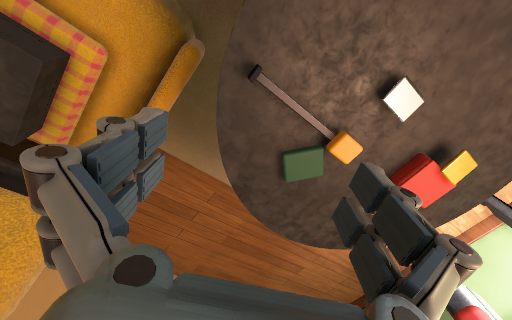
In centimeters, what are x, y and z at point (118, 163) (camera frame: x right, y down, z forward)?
(-5.5, 0.1, 9.1)

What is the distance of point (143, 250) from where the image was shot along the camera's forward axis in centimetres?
5.1

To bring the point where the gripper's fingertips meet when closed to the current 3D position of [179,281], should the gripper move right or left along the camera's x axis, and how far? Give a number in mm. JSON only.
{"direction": "left", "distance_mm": 19}

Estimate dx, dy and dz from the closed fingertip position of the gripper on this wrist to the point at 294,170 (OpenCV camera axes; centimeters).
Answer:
(11.8, 2.6, 56.1)

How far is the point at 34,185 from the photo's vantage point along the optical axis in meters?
0.070

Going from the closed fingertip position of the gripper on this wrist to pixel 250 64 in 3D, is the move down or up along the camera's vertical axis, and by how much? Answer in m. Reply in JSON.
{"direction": "up", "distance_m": 0.240}

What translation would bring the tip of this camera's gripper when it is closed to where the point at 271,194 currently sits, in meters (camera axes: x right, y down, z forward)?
(0.052, 0.113, 0.641)

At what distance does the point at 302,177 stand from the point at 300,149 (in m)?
0.097

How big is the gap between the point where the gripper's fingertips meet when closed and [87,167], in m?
0.092

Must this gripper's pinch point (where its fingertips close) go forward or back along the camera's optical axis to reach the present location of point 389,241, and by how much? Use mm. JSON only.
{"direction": "back", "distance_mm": 44}

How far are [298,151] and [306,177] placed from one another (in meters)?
0.100

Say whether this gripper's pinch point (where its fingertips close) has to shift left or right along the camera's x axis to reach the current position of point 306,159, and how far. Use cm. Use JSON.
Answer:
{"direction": "right", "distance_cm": 15.1}

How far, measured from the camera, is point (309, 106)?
2.086 ft

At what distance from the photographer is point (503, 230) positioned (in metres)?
2.262

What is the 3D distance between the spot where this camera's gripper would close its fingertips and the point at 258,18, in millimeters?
484

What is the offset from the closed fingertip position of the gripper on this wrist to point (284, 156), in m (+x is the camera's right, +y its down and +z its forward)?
(0.083, -0.017, 0.531)

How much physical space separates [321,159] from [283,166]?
0.118 metres

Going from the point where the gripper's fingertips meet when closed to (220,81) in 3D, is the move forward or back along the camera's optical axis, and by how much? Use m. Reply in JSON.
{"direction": "forward", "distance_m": 0.423}

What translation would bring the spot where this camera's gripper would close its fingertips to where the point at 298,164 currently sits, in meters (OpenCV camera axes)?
(0.128, 0.007, 0.551)

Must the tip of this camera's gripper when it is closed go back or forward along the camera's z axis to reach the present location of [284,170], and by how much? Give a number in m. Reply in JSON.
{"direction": "forward", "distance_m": 0.560}
